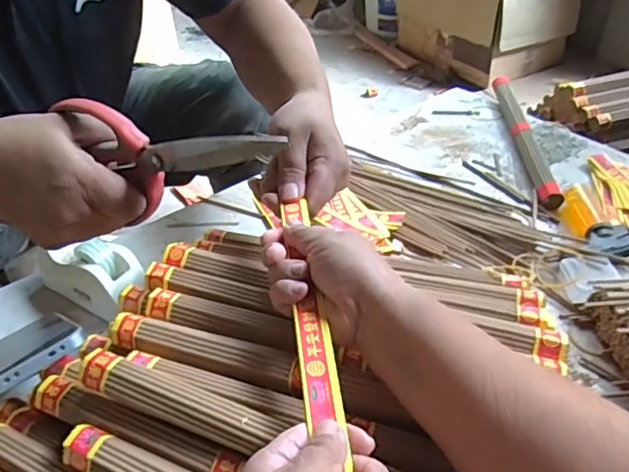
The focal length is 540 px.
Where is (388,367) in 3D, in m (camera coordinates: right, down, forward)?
(0.044, 0.078, 0.327)

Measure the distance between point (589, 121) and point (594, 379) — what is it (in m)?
0.553

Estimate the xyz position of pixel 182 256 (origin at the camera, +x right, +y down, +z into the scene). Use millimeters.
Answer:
(-112, 18, 458)

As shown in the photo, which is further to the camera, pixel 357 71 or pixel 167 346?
pixel 357 71

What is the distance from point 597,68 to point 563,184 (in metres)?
1.360

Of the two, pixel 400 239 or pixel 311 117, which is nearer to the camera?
pixel 311 117

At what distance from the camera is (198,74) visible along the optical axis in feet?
2.515

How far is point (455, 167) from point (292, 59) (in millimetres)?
258

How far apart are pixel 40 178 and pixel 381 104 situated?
152.6cm

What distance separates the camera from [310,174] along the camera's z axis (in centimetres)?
44.9

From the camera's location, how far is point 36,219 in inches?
14.06

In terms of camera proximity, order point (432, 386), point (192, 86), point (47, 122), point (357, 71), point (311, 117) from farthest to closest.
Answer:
point (357, 71), point (192, 86), point (311, 117), point (47, 122), point (432, 386)

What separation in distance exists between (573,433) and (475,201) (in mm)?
405

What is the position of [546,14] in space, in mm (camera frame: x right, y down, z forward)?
(700, -669, 1680)

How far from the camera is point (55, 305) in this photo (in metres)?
0.520

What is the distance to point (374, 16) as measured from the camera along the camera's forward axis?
2131 millimetres

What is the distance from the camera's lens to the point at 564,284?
0.526 meters

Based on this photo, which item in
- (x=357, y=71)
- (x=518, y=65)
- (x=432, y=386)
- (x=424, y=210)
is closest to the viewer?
(x=432, y=386)

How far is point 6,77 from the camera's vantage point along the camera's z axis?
58.1cm

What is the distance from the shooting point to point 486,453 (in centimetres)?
27.6

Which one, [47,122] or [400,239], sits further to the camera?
[400,239]

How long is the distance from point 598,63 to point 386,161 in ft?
4.606

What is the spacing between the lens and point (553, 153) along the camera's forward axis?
70.1cm
